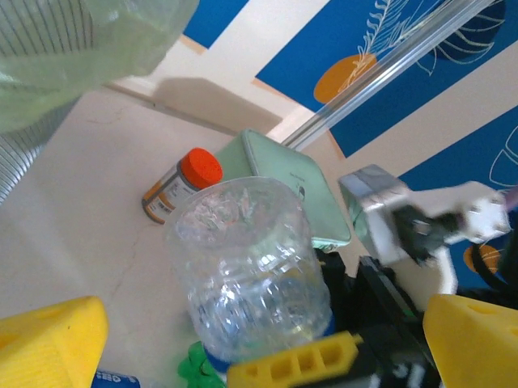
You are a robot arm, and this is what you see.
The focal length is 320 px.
[request] would 36 centimetres of forward travel leave the gripper short of the orange-capped jar at (182, 182)
Return a boolean.
[reply] false
[request] is the orange-capped jar at (182, 182) left of the jaws
Return a boolean.
[reply] true
